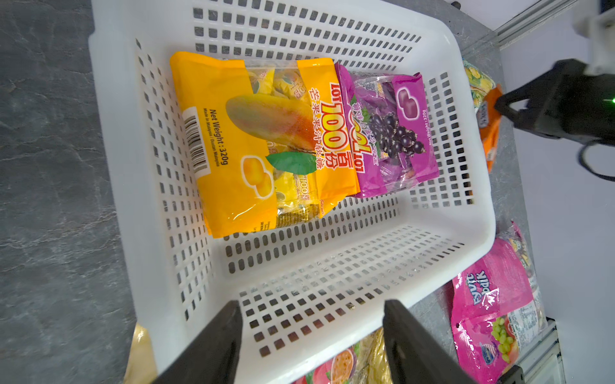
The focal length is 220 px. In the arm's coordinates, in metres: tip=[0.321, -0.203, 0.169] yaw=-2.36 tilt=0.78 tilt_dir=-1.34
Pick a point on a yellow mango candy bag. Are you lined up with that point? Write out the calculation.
Yellow mango candy bag: pixel (233, 139)
Spot straight below the gripper: (244, 264)
Error right in the picture ≈ -0.026 m
Error up in the picture ≈ 0.099 m
Picture right, in the arm's axes = (cos(yaw), sin(yaw)) = (cos(-2.36), sin(-2.36)) = (-0.710, -0.704)
Picture up, in the arm's axes = (-sin(yaw), cos(yaw)) = (0.704, -0.710)
Move = error right × picture right + error up × picture up = -0.026 × (-0.710, -0.704) + 0.099 × (0.704, -0.710) = (0.088, -0.052) m
Target = tip + move = (0.321, -0.203) + (0.088, -0.052) = (0.409, -0.255) m
Length of the move = √(0.088² + (-0.052)²) = 0.102 m
Lined up (within 0.02 m)? 0.102 ≥ 0.02, so no
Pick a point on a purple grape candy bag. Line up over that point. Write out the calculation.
Purple grape candy bag: pixel (399, 132)
Spot straight below the gripper: (244, 264)
Error right in the picture ≈ 0.164 m
Error up in the picture ≈ 0.141 m
Picture right, in the arm's axes = (cos(yaw), sin(yaw)) = (cos(-2.36), sin(-2.36)) = (-0.710, -0.704)
Picture up, in the arm's axes = (-sin(yaw), cos(yaw)) = (0.704, -0.710)
Move = error right × picture right + error up × picture up = 0.164 × (-0.710, -0.704) + 0.141 × (0.704, -0.710) = (-0.017, -0.216) m
Target = tip + move = (0.321, -0.203) + (-0.017, -0.216) = (0.304, -0.419) m
Length of the move = √((-0.017)² + (-0.216)²) = 0.217 m
Lined up before moving (within 0.02 m)? 0.217 ≥ 0.02, so no
